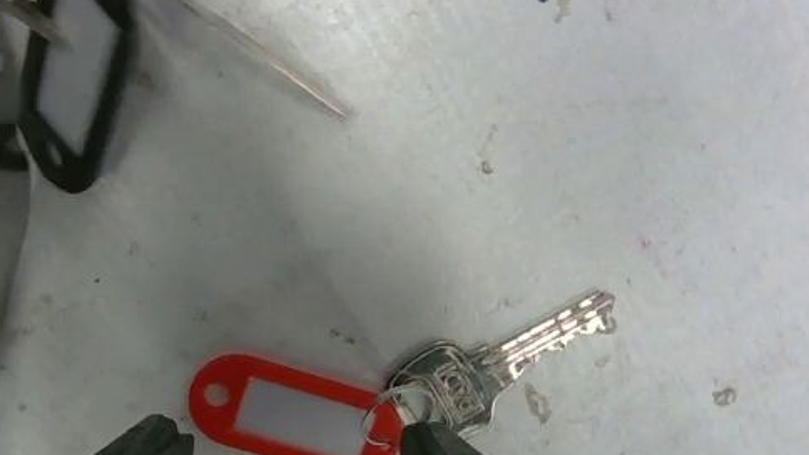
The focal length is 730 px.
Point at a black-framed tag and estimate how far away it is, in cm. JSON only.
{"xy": [67, 116], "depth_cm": 13.9}
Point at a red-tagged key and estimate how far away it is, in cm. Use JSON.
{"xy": [268, 408], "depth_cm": 16.4}
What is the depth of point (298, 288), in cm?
15.4
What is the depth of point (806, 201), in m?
0.15
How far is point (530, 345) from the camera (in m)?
0.16
